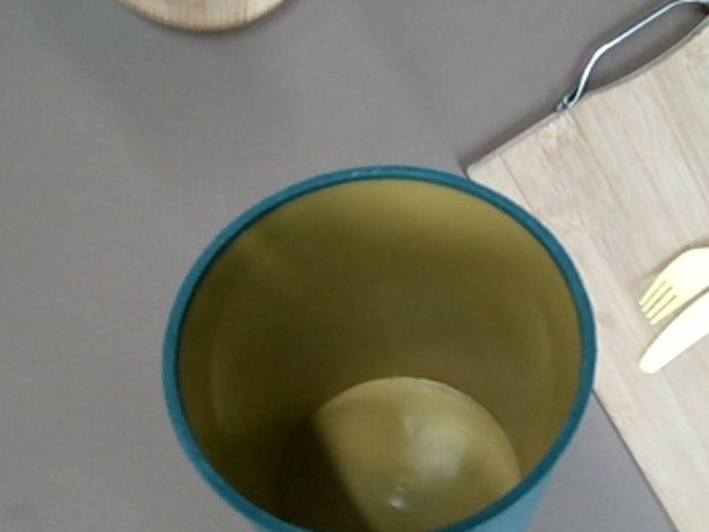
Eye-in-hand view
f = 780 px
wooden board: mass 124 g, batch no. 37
Distance, the cup seen at column 380, row 370 to pixel column 605, row 278? Answer in a sentence. Answer: I'd say 27.8 centimetres.
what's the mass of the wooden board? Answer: 124 g
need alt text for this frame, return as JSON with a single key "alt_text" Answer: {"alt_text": "View down into a round teal-rimmed container on a grey-brown surface, beside a wooden board with a yellow fork and knife on it"}
For my depth test, please say which of the cup seen at column 380, row 370 and pixel column 605, row 278 is the farther object. Answer in a sentence. Answer: It's pixel column 605, row 278.
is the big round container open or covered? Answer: It's open at the top, with no lid on it.
Pixel column 89, row 488 vs pixel column 527, row 354, which is nearer the lens? Tell me briefly. Answer: Closer: pixel column 527, row 354
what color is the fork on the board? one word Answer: Yellow
